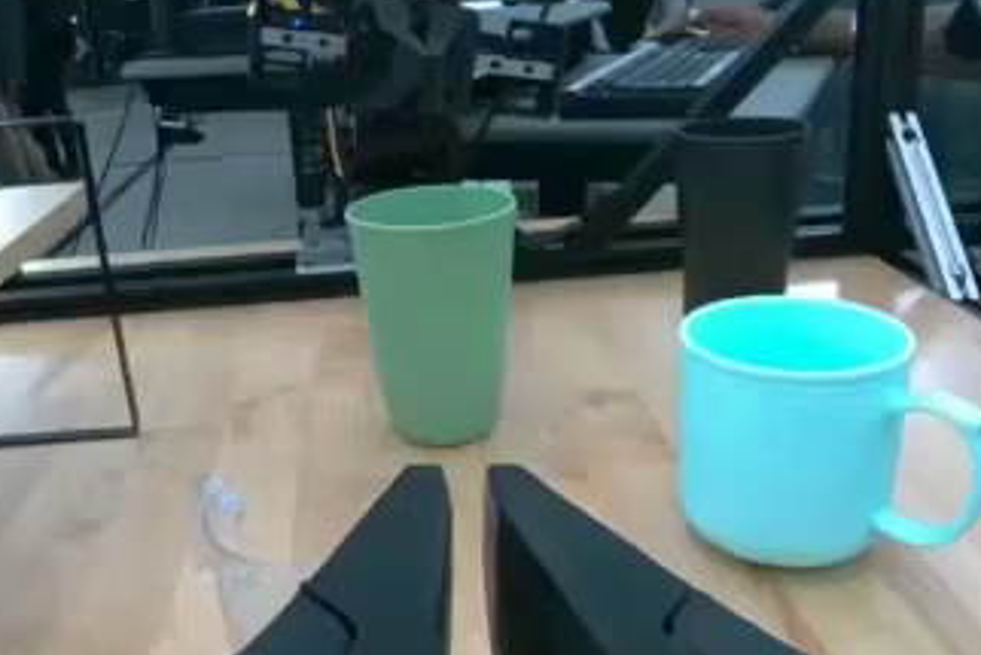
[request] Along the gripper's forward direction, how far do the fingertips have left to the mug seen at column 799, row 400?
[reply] about 23 cm
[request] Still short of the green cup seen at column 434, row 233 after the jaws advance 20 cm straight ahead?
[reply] yep
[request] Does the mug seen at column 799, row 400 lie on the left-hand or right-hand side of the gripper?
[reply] right
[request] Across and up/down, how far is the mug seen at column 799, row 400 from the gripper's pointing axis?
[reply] 14 cm to the right, then 8 cm down
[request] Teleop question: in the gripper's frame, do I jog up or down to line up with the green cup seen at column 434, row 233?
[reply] down
